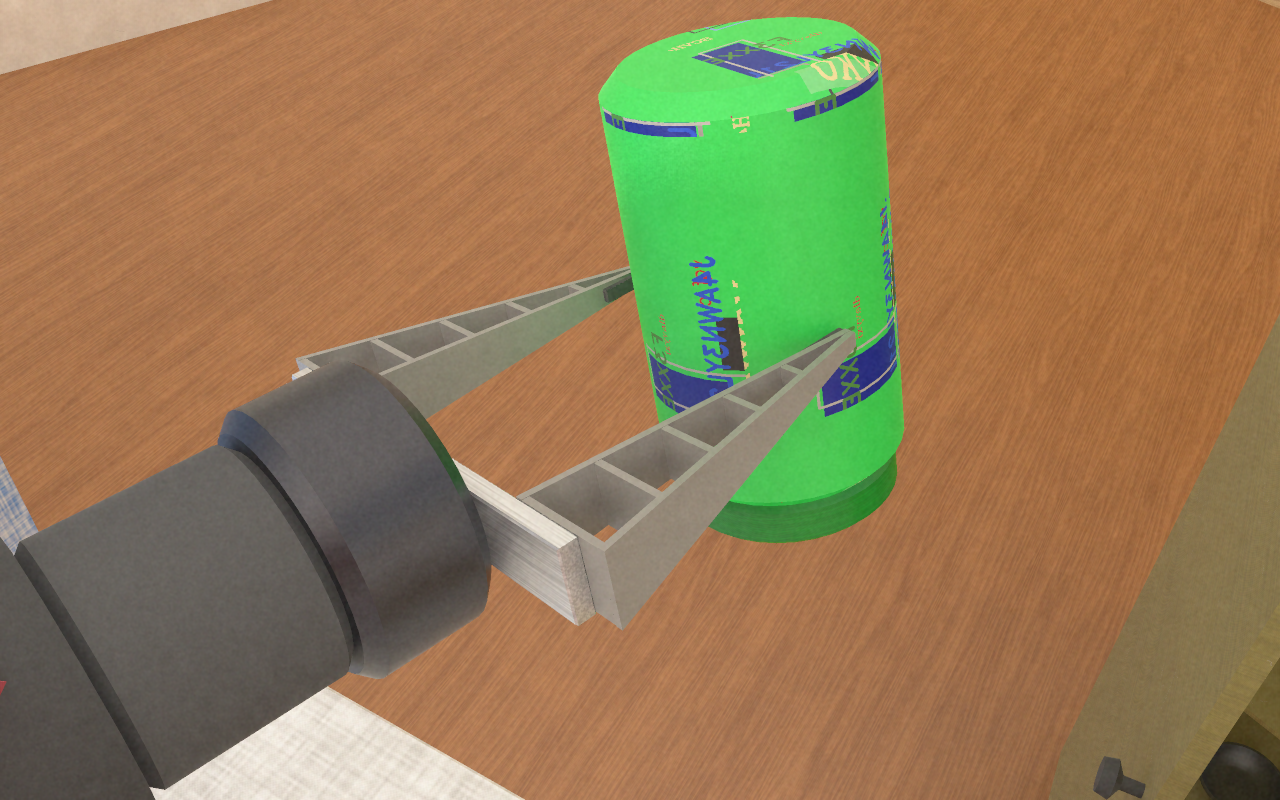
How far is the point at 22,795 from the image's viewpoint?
0.226 m

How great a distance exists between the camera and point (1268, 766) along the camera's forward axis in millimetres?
1298

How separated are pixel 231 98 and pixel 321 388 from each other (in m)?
2.286

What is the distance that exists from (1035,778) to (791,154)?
118.3 cm

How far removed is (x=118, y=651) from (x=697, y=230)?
0.176 metres

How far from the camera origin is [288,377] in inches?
69.56

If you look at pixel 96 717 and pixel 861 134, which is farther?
pixel 861 134

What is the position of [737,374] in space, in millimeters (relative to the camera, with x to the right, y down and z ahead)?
(28, -7, 343)

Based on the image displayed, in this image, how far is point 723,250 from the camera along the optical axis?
323 millimetres

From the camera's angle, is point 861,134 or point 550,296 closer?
point 861,134

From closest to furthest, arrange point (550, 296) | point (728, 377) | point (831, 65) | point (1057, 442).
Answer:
point (831, 65)
point (728, 377)
point (550, 296)
point (1057, 442)

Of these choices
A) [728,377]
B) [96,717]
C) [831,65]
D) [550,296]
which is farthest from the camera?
[550,296]

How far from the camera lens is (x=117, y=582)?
244 millimetres

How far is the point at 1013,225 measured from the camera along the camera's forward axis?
2.087m

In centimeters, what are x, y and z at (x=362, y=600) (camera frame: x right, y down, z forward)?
(-6.2, 4.5, 26.3)

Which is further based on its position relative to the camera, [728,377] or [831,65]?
[728,377]

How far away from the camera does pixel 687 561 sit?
60.09 inches

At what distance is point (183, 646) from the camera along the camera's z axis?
0.245 meters

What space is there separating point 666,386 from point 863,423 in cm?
6.1

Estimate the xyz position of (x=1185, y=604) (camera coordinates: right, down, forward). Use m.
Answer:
(0.396, 0.149, 0.861)

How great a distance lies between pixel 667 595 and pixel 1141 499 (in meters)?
0.672

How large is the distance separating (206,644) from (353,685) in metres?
1.196

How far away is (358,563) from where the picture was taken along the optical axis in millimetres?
260
